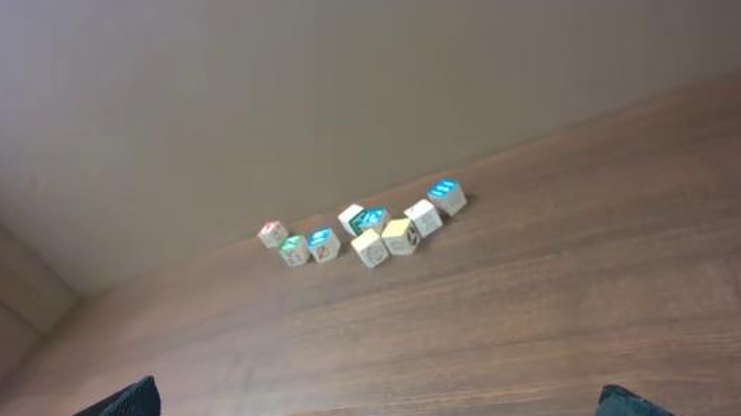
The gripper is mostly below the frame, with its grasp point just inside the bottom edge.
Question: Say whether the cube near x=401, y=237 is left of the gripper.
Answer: nope

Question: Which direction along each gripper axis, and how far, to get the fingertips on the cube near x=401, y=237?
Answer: 2.5 cm right, 13.8 cm down, 39.7 cm forward

